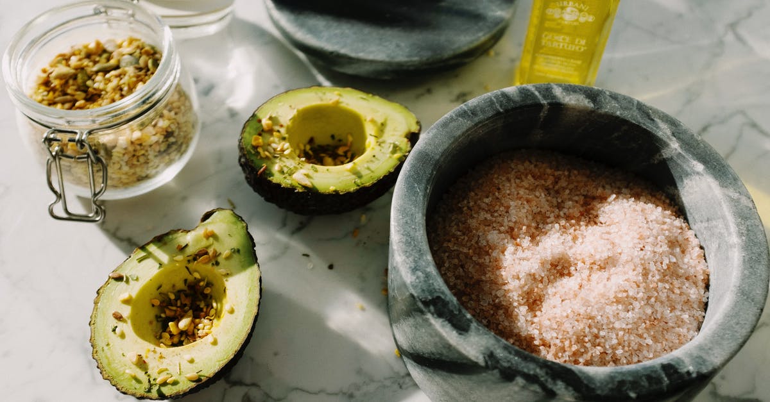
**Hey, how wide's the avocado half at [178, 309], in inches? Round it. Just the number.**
3

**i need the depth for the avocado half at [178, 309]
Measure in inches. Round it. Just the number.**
18

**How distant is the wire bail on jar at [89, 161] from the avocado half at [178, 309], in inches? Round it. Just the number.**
3

